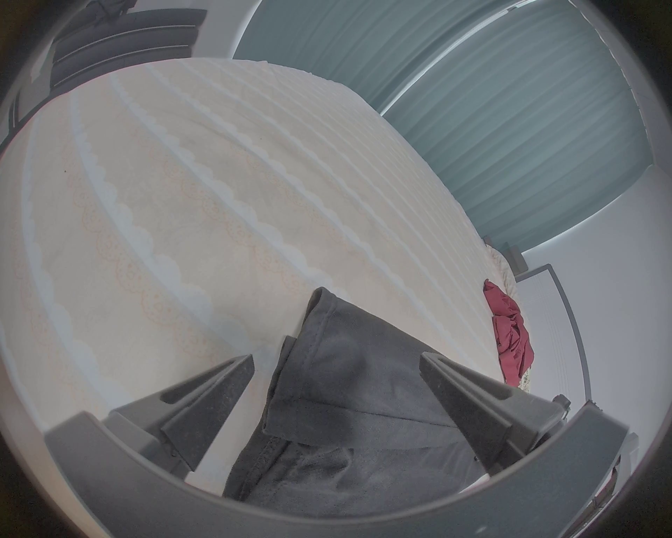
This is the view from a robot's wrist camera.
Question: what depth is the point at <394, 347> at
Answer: About 17.0 cm

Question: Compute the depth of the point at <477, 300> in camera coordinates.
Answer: About 44.5 cm

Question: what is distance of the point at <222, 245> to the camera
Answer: About 11.8 cm

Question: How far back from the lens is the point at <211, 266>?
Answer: About 10.9 cm

